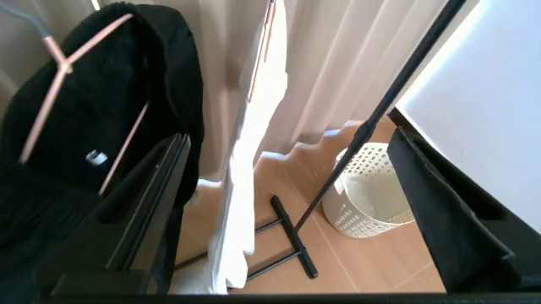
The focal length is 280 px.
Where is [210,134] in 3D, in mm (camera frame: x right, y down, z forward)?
(-210, -56, 1019)

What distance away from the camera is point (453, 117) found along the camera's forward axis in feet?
4.146

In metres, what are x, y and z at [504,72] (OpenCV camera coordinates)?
(0.893, -0.291, 1.034)

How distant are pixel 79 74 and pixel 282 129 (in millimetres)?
976

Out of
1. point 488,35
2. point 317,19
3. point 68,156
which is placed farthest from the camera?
point 488,35

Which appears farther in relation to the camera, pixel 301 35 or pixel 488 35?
pixel 488 35

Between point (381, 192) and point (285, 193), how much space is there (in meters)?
0.437

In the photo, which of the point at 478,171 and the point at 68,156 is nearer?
the point at 68,156

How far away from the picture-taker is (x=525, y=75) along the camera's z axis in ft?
3.224

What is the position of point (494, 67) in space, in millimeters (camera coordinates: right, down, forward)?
(877, -315, 1060)

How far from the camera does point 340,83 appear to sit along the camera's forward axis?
1028 mm

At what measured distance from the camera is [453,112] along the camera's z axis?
4.121 ft

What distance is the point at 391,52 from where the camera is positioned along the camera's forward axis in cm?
102.3

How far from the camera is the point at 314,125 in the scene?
49.72 inches

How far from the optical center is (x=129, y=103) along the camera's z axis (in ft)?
0.988

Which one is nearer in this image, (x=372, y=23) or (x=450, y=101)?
(x=372, y=23)

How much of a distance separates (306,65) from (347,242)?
779mm

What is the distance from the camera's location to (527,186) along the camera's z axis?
108.4 centimetres

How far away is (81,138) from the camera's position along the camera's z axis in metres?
0.255

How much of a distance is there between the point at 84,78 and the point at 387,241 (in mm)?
1275

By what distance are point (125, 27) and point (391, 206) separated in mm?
1189

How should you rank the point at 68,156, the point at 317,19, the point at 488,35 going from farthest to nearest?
the point at 488,35 > the point at 317,19 > the point at 68,156

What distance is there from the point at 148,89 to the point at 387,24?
2.745 feet
